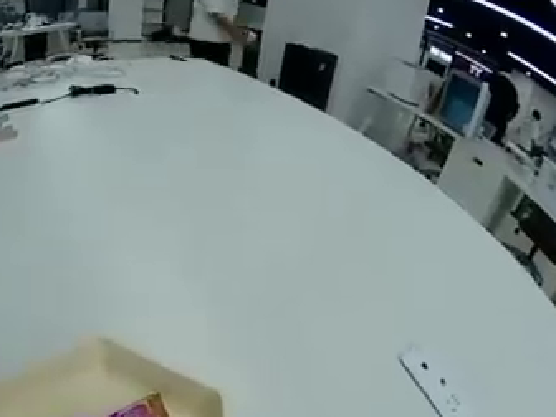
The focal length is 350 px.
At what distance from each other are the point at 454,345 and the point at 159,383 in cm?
39.8

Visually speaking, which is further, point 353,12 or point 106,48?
point 106,48

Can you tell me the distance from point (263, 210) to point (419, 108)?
222.3cm

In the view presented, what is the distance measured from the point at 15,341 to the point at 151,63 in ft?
4.711

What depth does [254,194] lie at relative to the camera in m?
0.584

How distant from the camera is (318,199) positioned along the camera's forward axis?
2.077 feet

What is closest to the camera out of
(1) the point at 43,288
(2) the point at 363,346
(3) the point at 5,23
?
(1) the point at 43,288

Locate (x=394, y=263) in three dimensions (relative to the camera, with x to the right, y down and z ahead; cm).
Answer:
(19.0, 7.8, 53.6)

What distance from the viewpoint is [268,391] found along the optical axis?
0.291 meters

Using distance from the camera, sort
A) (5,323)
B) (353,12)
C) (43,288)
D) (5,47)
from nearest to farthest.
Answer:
1. (5,323)
2. (43,288)
3. (353,12)
4. (5,47)

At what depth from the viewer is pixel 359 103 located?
9.170ft

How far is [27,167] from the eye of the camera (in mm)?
498

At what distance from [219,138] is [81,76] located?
0.721m

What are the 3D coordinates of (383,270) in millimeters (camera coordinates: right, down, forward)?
(162, 85, 509)

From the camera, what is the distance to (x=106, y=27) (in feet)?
16.847

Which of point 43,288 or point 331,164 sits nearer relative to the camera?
point 43,288

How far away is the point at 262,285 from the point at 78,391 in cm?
24.0

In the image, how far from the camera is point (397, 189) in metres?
0.802

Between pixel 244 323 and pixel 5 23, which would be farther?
pixel 5 23

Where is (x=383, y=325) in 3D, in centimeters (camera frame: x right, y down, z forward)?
(13.9, 13.7, 41.2)

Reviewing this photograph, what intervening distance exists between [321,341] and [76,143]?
582mm

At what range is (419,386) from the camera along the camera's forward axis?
1.142 ft

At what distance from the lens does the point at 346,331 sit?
0.385m
